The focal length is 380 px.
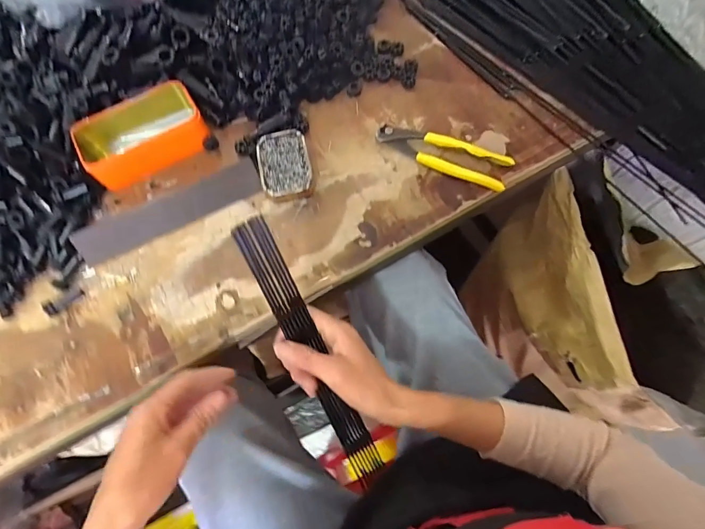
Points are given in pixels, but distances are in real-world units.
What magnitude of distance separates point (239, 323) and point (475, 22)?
51.3 cm

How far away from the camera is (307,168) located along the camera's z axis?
17.83 inches

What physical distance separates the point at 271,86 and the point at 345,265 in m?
0.252

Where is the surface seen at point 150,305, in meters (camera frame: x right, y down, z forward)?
(-0.222, 0.045, 0.414)

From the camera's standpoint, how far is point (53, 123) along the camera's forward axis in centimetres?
44.2

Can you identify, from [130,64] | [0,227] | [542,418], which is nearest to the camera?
[542,418]

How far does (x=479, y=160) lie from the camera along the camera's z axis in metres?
0.458

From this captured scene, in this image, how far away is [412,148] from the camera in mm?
466

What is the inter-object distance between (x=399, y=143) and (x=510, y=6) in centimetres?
25.3

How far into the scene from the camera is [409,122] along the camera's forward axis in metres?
0.480

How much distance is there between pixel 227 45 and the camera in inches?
19.18

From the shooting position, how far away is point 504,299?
24.91 inches

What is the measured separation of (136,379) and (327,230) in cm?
25.5

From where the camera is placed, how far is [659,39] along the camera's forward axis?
0.440 meters

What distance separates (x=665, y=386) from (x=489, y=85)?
541mm

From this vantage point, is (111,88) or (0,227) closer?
(0,227)

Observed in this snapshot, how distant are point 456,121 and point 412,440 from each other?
0.398 m

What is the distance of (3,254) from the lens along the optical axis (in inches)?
16.40

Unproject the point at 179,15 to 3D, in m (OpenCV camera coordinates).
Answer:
(-0.222, -0.319, 0.482)

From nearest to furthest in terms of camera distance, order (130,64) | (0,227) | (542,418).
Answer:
(542,418), (0,227), (130,64)

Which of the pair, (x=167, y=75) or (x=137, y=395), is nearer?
(x=137, y=395)

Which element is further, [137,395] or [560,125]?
[560,125]

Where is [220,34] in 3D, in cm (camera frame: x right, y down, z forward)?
(-17.2, -30.0, 49.0)
